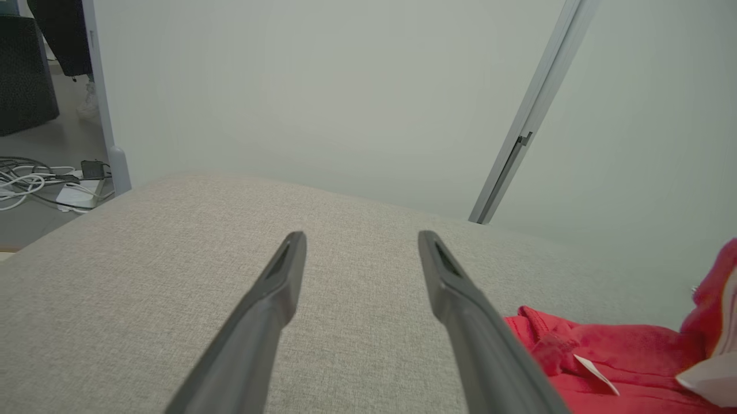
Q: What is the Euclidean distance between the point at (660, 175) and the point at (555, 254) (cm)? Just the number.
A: 55.3
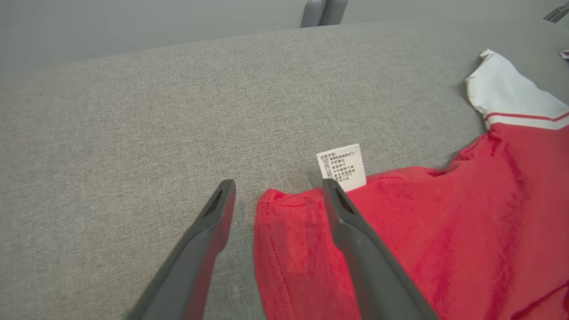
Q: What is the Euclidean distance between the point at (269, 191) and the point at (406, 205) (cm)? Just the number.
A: 9.6
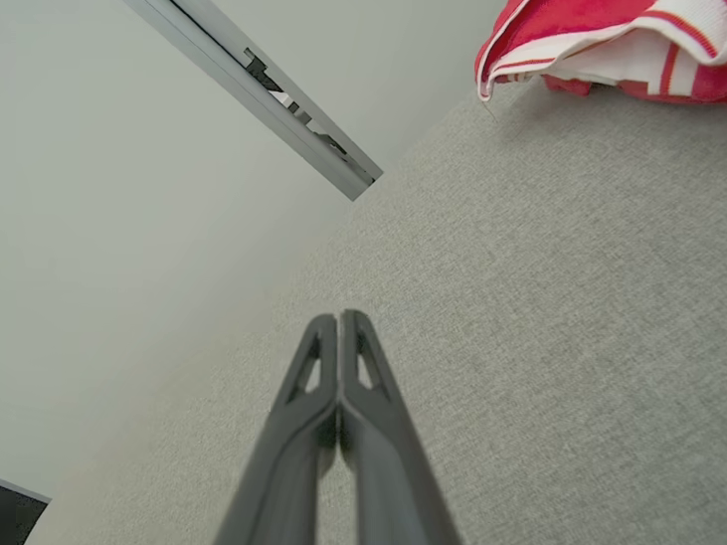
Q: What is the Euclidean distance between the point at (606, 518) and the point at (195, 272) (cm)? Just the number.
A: 62.5
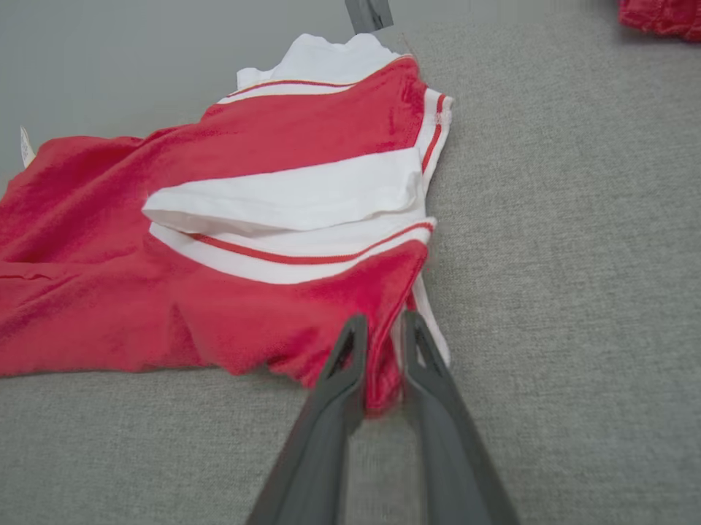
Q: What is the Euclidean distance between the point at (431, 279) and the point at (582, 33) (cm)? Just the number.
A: 20.1
